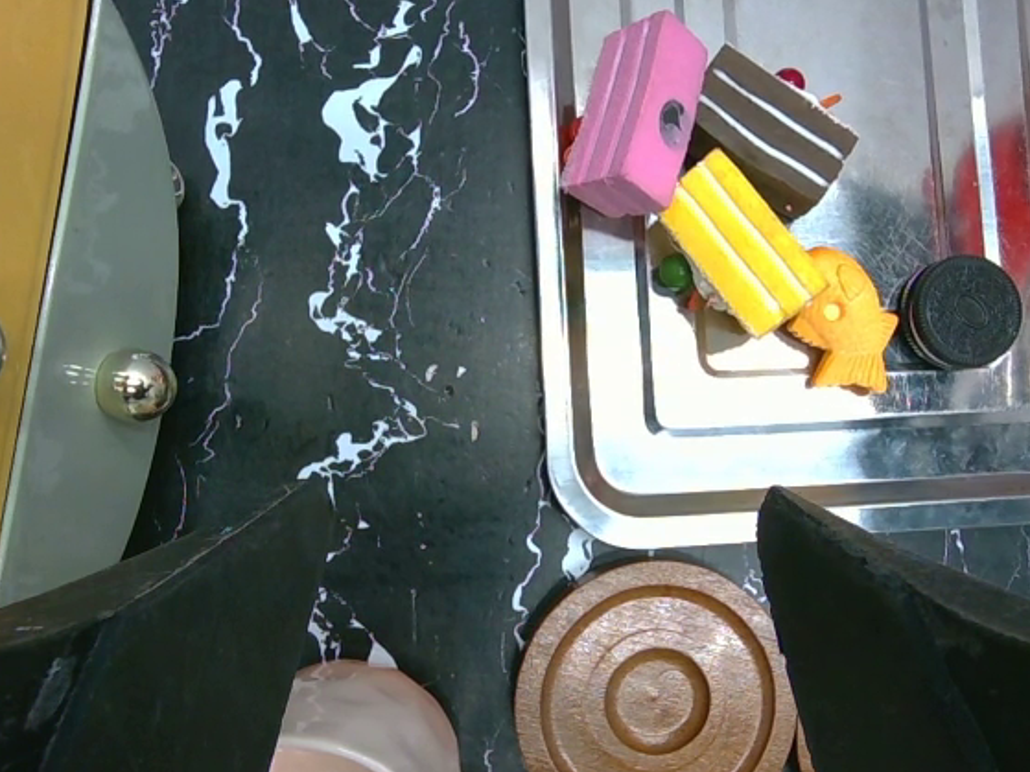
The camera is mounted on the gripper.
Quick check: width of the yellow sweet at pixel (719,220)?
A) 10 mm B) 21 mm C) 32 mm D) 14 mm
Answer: C
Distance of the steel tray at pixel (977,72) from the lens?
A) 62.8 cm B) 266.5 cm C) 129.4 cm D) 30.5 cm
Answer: D
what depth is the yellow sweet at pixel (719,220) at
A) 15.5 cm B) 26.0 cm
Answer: B
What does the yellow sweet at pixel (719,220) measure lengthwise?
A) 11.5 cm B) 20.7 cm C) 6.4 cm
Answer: C
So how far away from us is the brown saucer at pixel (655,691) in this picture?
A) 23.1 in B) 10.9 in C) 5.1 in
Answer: B
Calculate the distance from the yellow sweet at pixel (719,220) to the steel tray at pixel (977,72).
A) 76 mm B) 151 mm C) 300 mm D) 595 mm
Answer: B
